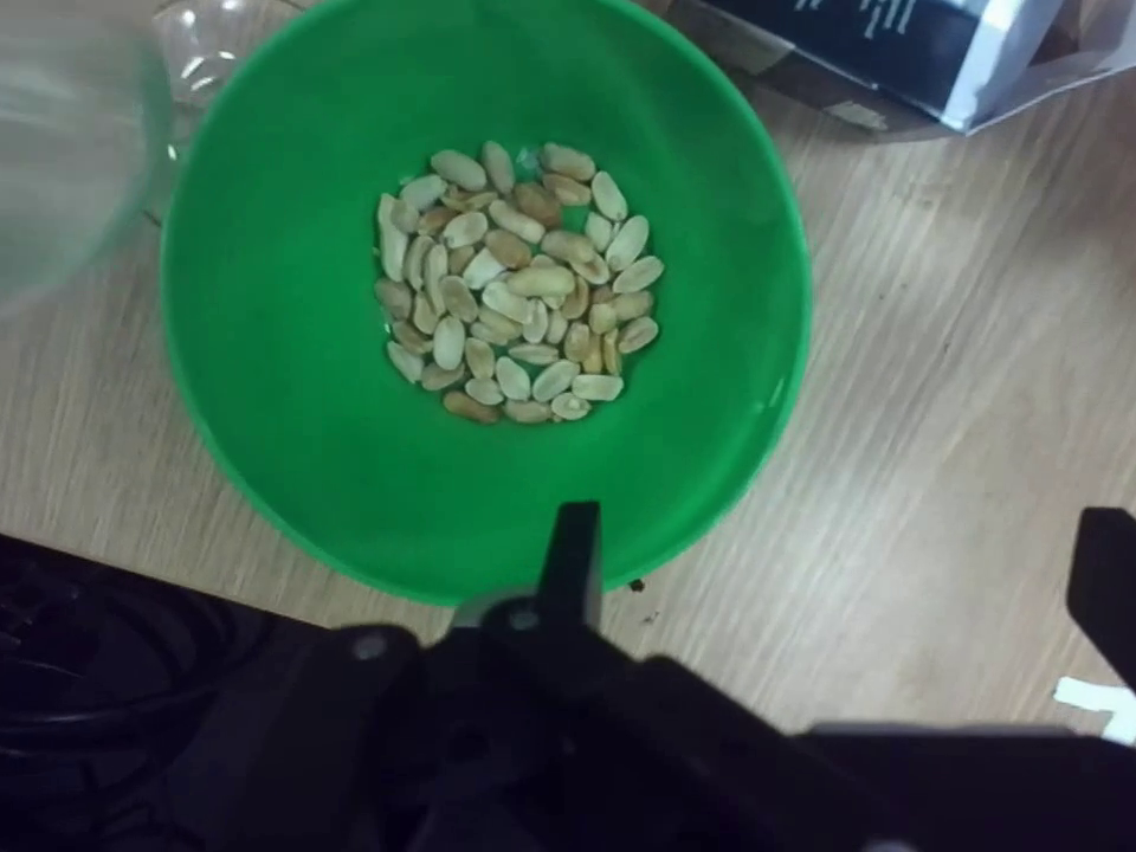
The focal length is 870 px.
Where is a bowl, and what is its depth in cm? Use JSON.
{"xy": [415, 495], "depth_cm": 25.6}
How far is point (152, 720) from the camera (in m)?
0.346
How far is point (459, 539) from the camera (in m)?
0.250
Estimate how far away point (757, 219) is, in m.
0.223
